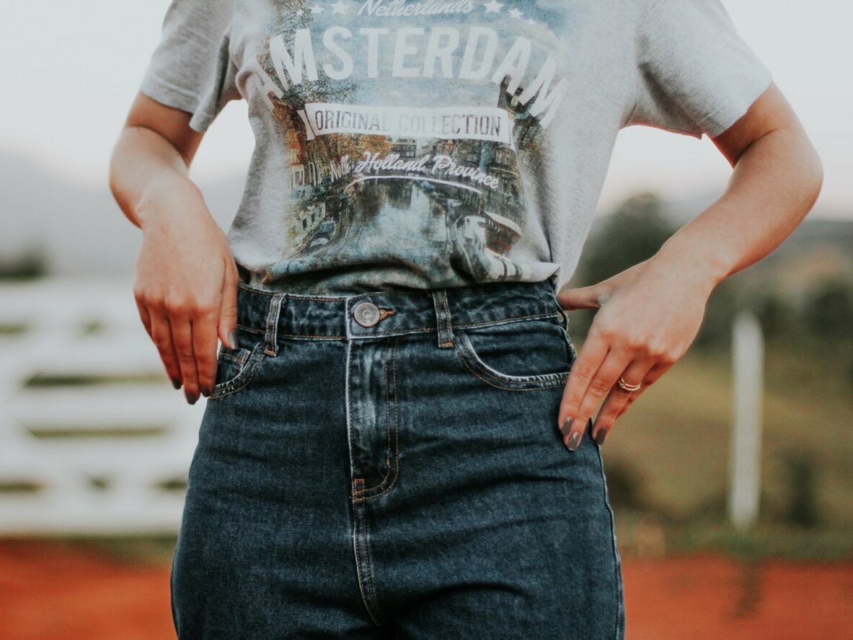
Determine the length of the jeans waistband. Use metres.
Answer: It comes to about 0.29 m.
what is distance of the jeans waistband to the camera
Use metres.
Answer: Approximately 1.24 m.
